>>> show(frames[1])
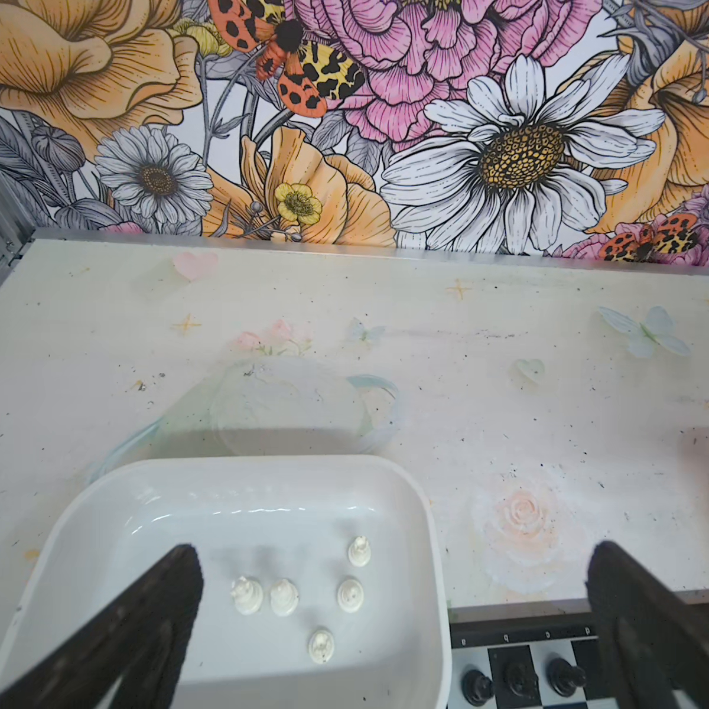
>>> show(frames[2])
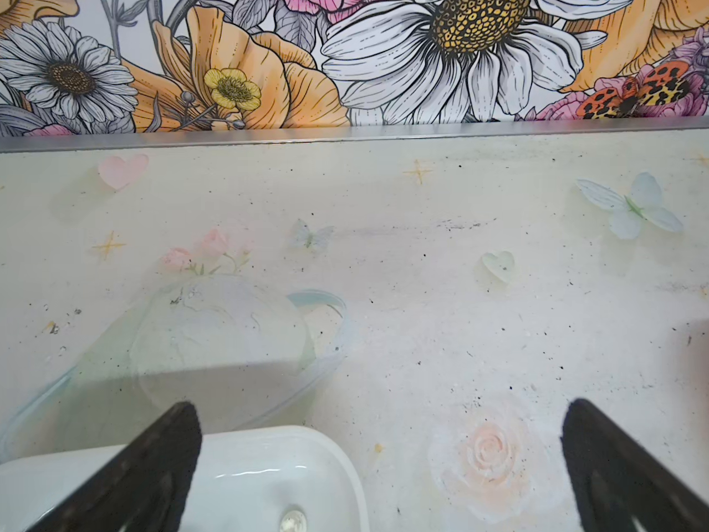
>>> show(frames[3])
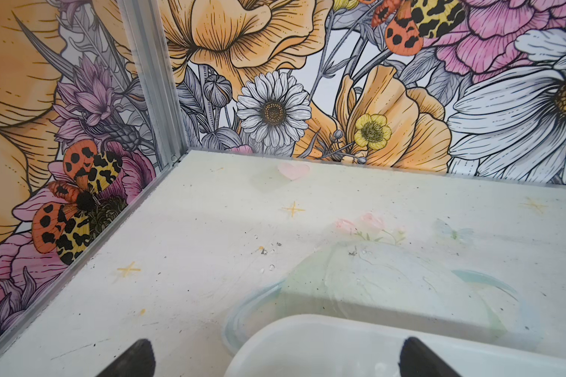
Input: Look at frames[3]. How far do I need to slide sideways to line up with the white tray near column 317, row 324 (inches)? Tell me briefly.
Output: 0.9 in right, approximately.
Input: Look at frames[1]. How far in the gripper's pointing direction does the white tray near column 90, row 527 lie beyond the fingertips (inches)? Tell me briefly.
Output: 5.2 in more.
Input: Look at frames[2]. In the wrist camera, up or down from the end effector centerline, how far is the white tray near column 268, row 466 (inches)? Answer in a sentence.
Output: Moving 7.3 in down aligns it.
